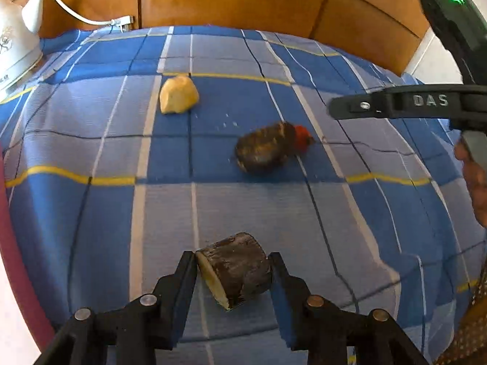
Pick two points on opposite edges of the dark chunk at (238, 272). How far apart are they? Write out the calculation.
True size ~ 3.2 cm
Edge pixels: (220, 240), (252, 298)
Size in pixels = sqrt((252 - 220)**2 + (298 - 240)**2) = 66 px
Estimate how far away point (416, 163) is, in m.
0.234
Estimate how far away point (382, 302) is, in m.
0.117
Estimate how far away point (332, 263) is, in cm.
14.3
